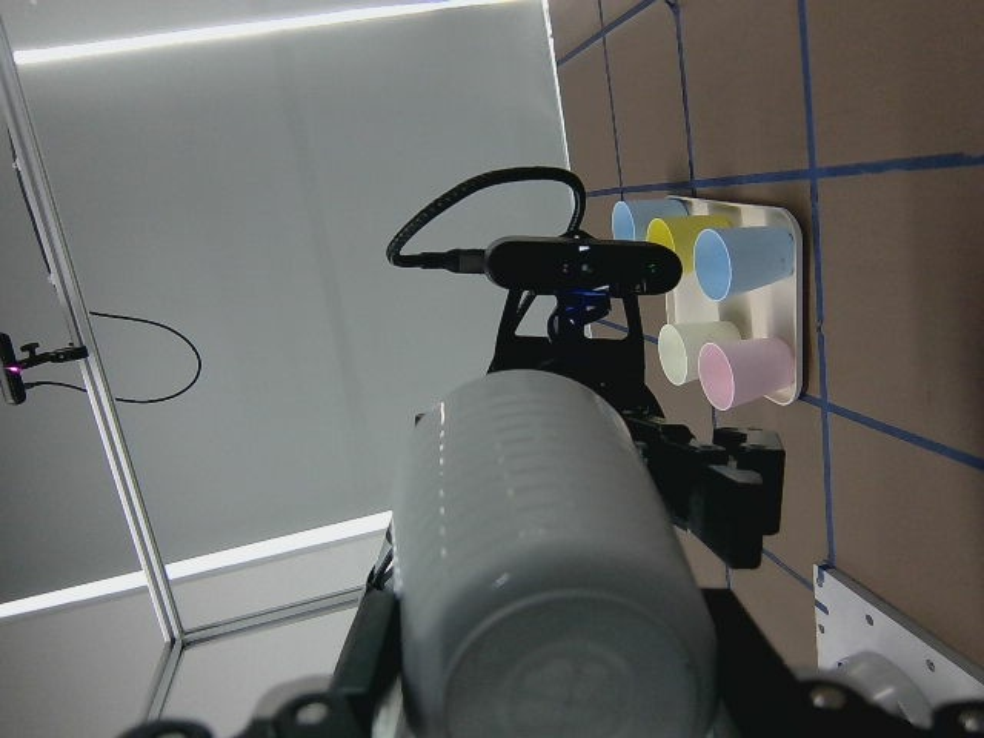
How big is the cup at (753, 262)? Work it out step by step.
Real size ≈ 10.0 cm
Edges: (695, 265), (793, 261)
Size in pixels = √((793 - 695)² + (265 - 261)²) = 98 px
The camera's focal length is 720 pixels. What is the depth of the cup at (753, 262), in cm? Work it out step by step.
Distance from the camera = focal length × real size / size in pixels = 720 × 10.0 / 98 = 73.5 cm
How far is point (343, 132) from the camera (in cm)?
185.3
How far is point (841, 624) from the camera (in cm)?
78.6
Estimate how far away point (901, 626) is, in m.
0.69
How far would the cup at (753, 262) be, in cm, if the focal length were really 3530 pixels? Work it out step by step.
Distance from the camera = focal length × real size / size in pixels = 3530 × 10.0 / 98 = 360.2 cm
